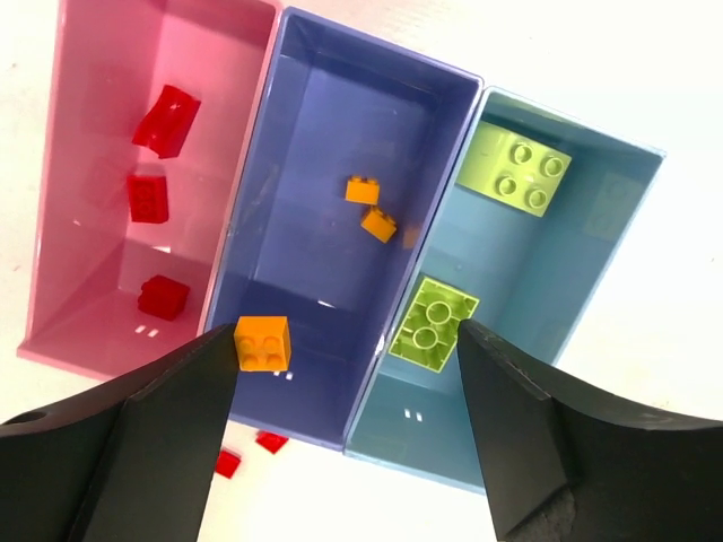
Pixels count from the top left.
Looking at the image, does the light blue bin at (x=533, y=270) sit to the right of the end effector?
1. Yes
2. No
1
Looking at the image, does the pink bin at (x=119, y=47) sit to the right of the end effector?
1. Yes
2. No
2
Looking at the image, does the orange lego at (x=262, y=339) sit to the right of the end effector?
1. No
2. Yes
1
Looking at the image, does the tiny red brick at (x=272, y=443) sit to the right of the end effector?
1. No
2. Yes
1
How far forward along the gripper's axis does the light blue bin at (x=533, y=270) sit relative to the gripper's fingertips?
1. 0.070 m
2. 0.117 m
1
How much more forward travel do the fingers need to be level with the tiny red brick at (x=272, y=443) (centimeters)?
2.0 cm
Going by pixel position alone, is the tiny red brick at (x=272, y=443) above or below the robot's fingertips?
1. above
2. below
2
